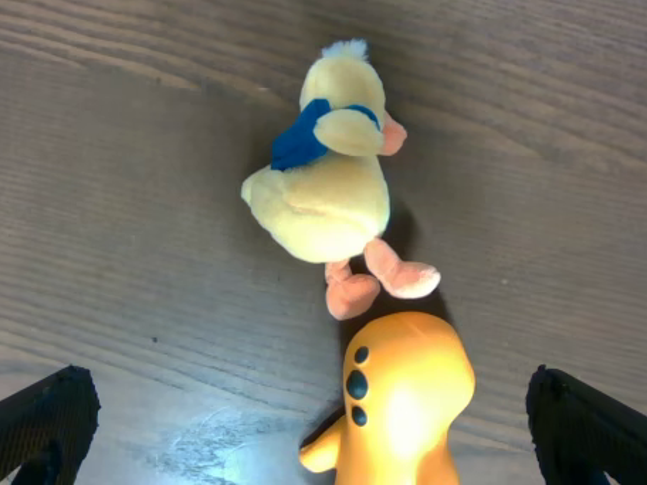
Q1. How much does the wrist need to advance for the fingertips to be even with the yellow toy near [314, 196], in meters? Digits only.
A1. 0.135

